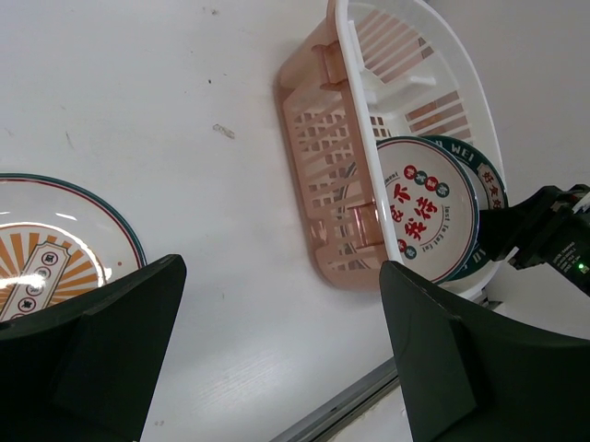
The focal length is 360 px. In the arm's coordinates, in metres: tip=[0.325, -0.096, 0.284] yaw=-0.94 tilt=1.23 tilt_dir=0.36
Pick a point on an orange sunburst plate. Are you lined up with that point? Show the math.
Orange sunburst plate: at (55, 250)
Going straight down, the gripper lands at: (124, 294)
Gap right in the picture ≈ -0.064 m
Gap up in the picture ≈ 0.037 m
Picture right, in the arm's axes = (cos(yaw), sin(yaw)) = (cos(-0.94), sin(-0.94)) = (0.590, -0.808)
Picture up, in the arm's axes = (-sin(yaw), cos(yaw)) = (0.808, 0.590)
Move = gap right · picture right + gap up · picture up = -0.064 · (0.590, -0.808) + 0.037 · (0.808, 0.590) = (-0.008, 0.074) m
New position = tip + move = (0.325, -0.096) + (-0.008, 0.074) = (0.317, -0.022) m
Length of the move = √((-0.008)² + 0.074²) = 0.074 m
Lined up (within 0.02 m)? 0.074 ≥ 0.02, so no
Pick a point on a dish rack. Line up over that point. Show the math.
Dish rack: at (323, 166)
Going straight down, the gripper lands at: (124, 294)
Gap right in the picture ≈ 0.194 m
Gap up in the picture ≈ 0.163 m
Picture right, in the arm's axes = (cos(yaw), sin(yaw)) = (cos(-0.94), sin(-0.94)) = (0.590, -0.808)
Picture up, in the arm's axes = (-sin(yaw), cos(yaw)) = (0.808, 0.590)
Move = gap right · picture right + gap up · picture up = 0.194 · (0.590, -0.808) + 0.163 · (0.808, 0.590) = (0.246, -0.061) m
New position = tip + move = (0.325, -0.096) + (0.246, -0.061) = (0.571, -0.157) m
Length of the move = √(0.246² + (-0.061)²) = 0.253 m
Already lined up (within 0.02 m)? 0.253 ≥ 0.02, so no
